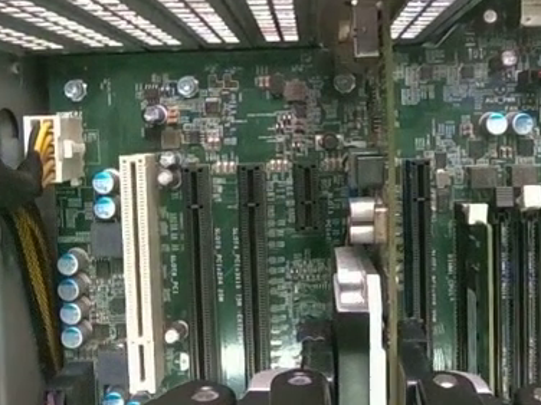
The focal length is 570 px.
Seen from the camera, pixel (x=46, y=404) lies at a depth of 20.4 cm.
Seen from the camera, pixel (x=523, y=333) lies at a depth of 21.0 cm.
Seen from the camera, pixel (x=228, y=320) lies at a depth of 22.0 cm.
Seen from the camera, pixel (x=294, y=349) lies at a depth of 22.1 cm.
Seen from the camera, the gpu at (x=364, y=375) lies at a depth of 12.9 cm.
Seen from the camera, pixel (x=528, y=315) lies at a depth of 21.0 cm.
